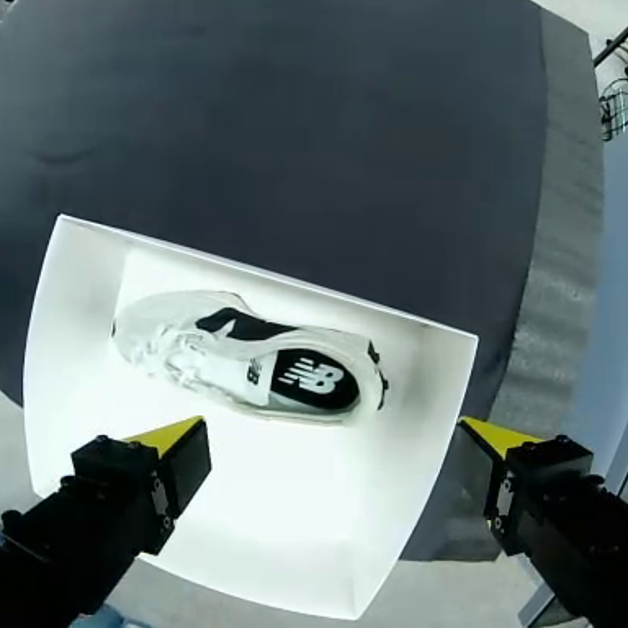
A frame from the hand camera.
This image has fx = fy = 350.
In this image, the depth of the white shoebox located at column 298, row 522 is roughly 0.362 m.
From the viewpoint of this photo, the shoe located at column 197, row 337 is 0.291 m away.
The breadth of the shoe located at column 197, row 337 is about 0.080 m.
